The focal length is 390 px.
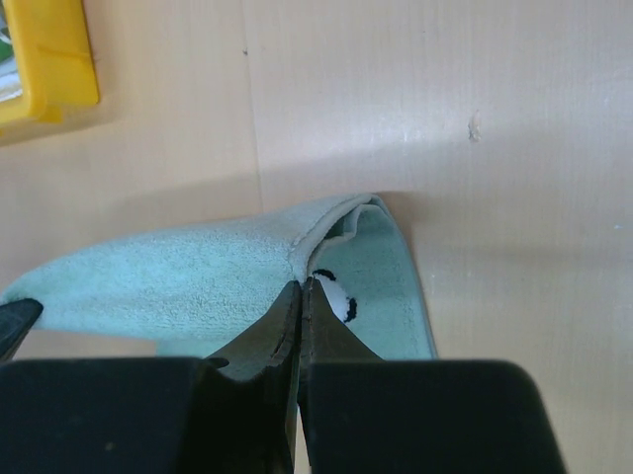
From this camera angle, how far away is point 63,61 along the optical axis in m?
0.306

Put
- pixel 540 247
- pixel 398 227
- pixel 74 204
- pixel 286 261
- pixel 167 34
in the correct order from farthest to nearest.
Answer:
pixel 74 204 → pixel 167 34 → pixel 398 227 → pixel 540 247 → pixel 286 261

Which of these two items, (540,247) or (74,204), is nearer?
(540,247)

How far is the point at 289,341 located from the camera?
8.8 centimetres

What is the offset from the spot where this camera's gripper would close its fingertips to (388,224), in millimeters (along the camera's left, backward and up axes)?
(-44, -68, 28)

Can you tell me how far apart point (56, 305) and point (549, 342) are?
0.302 metres

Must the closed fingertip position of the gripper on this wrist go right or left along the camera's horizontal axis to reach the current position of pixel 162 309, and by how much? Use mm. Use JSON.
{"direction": "left", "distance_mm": 79}

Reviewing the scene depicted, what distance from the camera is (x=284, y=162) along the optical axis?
0.251m

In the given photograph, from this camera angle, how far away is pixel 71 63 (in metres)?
0.311

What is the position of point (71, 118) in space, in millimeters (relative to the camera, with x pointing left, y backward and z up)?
(229, -359, 113)

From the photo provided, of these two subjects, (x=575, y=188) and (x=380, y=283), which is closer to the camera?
(x=575, y=188)

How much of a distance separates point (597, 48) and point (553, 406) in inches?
6.70

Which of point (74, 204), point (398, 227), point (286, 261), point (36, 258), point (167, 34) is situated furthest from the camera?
point (36, 258)

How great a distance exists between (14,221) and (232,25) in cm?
38.7

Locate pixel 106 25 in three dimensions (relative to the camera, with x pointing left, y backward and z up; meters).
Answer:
(0.171, -0.311, 0.173)

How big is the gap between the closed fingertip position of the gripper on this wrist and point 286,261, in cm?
1.8

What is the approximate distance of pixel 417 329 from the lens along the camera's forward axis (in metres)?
0.224

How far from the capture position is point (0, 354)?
256 mm

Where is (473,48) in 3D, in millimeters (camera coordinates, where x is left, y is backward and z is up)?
(-74, -185, 91)

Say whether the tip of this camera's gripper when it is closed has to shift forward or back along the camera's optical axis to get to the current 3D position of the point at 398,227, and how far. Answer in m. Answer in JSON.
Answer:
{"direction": "forward", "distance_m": 0.072}

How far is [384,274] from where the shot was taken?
0.745 ft

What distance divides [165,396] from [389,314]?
8.21 inches

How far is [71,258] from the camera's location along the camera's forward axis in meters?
0.253

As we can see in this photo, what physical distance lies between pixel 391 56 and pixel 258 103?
91 millimetres

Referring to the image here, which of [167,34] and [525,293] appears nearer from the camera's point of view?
[525,293]

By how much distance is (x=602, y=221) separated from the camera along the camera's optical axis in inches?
6.80

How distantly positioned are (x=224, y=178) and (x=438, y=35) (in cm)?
16.5
